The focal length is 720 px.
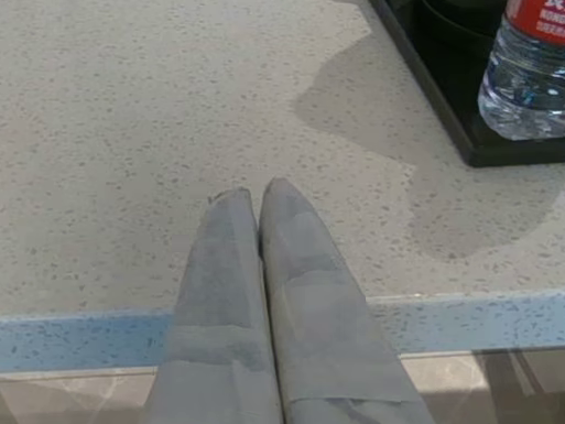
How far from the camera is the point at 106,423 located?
1254 millimetres

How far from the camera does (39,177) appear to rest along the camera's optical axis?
35.2cm

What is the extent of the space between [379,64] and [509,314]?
0.192 metres

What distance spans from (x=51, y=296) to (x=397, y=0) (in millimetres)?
324

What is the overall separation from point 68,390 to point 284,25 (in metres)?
1.023

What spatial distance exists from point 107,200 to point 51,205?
28 millimetres

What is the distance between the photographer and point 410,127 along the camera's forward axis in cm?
40.1

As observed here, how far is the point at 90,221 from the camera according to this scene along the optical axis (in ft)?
1.084

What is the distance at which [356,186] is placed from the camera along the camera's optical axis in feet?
1.188

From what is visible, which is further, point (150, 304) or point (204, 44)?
point (204, 44)

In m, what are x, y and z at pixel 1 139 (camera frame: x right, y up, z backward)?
(-0.155, 0.040, -0.375)

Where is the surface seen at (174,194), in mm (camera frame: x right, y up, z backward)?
(-55, 9, -349)

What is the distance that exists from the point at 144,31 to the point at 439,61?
0.619ft

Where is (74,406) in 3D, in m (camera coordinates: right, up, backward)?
(-0.394, -0.366, -1.274)

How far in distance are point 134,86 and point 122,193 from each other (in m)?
0.100

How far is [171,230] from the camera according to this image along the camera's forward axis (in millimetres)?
328

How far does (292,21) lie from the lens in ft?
1.581

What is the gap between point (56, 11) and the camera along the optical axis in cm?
48.3

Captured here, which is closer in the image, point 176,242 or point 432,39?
point 176,242

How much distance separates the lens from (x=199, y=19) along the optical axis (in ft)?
1.578

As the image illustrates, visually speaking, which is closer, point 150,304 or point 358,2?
point 150,304
